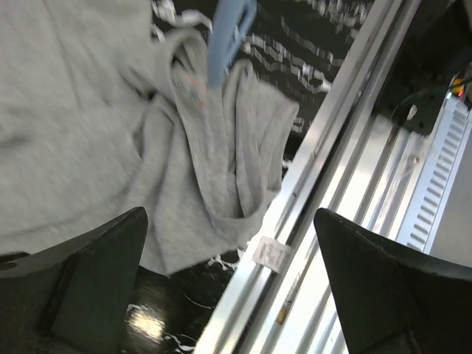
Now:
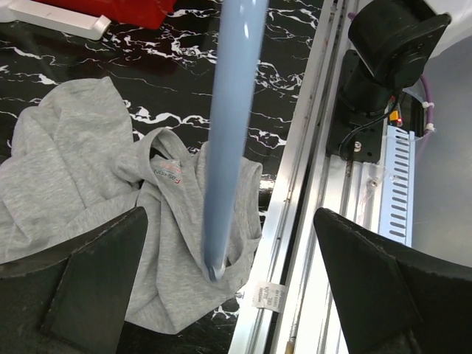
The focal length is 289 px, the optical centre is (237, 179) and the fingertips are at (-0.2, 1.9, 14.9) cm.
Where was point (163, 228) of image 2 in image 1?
[172, 155]
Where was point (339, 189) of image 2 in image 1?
[376, 157]
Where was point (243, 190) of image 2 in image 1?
[273, 132]
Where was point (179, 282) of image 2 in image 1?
[180, 222]
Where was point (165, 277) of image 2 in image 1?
[165, 213]
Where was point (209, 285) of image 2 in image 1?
[213, 232]
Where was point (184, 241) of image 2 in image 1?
[195, 177]
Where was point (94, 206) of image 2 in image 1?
[91, 109]
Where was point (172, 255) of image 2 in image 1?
[178, 190]
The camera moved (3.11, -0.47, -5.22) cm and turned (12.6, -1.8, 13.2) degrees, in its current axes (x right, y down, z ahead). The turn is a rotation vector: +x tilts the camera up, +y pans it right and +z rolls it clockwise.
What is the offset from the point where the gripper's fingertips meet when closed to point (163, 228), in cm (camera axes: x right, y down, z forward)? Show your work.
Same point in image 1: (172, 155)
Lens distortion: small
With the camera's turn undone = (172, 155) rotated by (-12.6, 1.8, -13.2) degrees = (184, 233)
Disparity in x = 184 - 163 = 21 px
Pixels from centre = 184 - 237 = -53 px
Depth = (focal length * move right - pixels from centre * move ahead) / disparity = (289 * 3.11 - (-53) * (-5.22)) / 21 = (898.79 - 276.66) / 21 = 622.13 / 21 = 29.6 cm
Right of the camera = (x - centre x) * depth / focal length = (163 - 237) * 29.6 / 289 = -7.6 cm
Down from the camera = (y - centre y) * depth / focal length = (228 - 179) * 29.6 / 289 = 5.0 cm
Offset = (right, down, depth) - fingertips = (-7.6, 5.0, 29.6) - (-0.2, 1.9, 14.9) = (-7.4, 3.1, 14.7) cm
Would closing now pinch that exact spot? no
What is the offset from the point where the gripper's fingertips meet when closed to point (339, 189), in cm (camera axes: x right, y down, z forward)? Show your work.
Same point in image 1: (376, 157)
Lens distortion: small
With the camera's turn undone = (376, 157) rotated by (-12.6, 1.8, -13.2) degrees = (385, 188)
Disparity in x = 385 - 339 = 46 px
Pixels from centre = 385 - 237 = 148 px
Depth = (focal length * move right - pixels from centre * move ahead) / disparity = (289 * 3.11 - 148 * (-5.22)) / 46 = (898.79 - (-772.56)) / 46 = 1671.35 / 46 = 36.3 cm
Right of the camera: about 13.0 cm
Down from the camera: about 1.3 cm
Offset = (right, down, depth) - fingertips = (13.0, 1.3, 36.3) - (-0.2, 1.9, 14.9) = (13.2, -0.6, 21.4) cm
Would closing now pinch that exact spot? no
